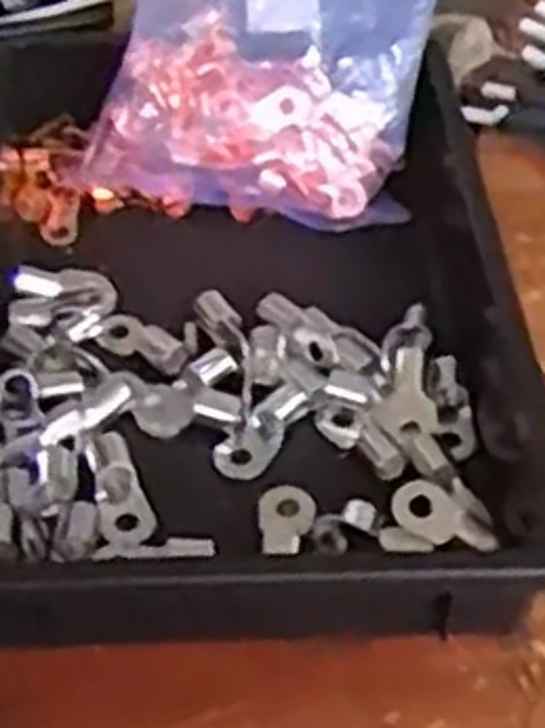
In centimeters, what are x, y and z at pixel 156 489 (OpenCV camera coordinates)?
(-5.1, 5.4, 57.1)

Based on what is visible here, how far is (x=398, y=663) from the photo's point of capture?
51.3 cm

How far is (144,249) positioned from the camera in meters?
0.694

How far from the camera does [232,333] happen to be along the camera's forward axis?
619mm

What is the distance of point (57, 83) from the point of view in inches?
28.59

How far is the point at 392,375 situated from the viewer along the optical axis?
610 mm

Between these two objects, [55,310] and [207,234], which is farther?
[207,234]

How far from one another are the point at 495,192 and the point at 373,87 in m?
0.111

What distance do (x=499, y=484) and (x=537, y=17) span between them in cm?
37.3

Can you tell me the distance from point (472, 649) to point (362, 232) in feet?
0.838

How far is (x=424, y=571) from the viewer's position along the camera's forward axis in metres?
0.475

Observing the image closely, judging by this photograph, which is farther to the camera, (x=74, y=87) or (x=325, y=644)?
(x=74, y=87)

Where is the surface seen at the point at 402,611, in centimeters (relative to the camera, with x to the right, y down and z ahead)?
(4.9, 9.3, 49.8)

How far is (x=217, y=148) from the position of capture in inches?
26.35

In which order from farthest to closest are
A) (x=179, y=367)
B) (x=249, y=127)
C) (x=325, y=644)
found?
(x=249, y=127)
(x=179, y=367)
(x=325, y=644)

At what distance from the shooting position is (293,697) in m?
0.502

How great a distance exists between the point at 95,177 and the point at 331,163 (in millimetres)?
127

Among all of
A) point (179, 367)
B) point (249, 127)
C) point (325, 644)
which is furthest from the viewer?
point (249, 127)

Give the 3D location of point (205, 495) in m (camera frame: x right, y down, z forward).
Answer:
(-0.029, 0.056, 0.565)

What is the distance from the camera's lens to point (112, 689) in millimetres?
503

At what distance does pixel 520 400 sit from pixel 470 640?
12.1cm

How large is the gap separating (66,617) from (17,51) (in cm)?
34.3

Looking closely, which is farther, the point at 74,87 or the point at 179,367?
the point at 74,87
